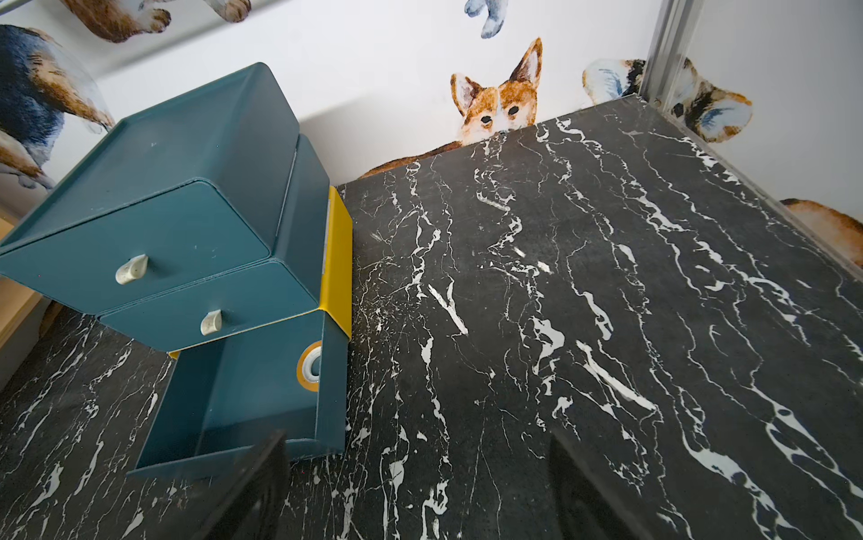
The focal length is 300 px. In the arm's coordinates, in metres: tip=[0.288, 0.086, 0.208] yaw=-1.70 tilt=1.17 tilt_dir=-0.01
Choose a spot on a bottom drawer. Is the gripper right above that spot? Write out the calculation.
Bottom drawer: at (241, 390)
Going straight down, the gripper lands at: (487, 504)
Error right in the picture ≈ -0.280 m
Error up in the picture ≈ 0.108 m
Picture right, in the arm's axes = (cos(yaw), sin(yaw)) = (cos(-1.70), sin(-1.70)) = (-0.129, -0.992)
Picture up, in the arm's axes = (-sin(yaw), cos(yaw)) = (0.992, -0.129)
Move = error right × picture right + error up × picture up = -0.280 × (-0.129, -0.992) + 0.108 × (0.992, -0.129) = (0.143, 0.264) m
Target = tip + move = (0.288, 0.086) + (0.143, 0.264) = (0.431, 0.350) m
Length of the move = √(0.143² + 0.264²) = 0.300 m
Lined up (within 0.02 m)? 0.300 ≥ 0.02, so no
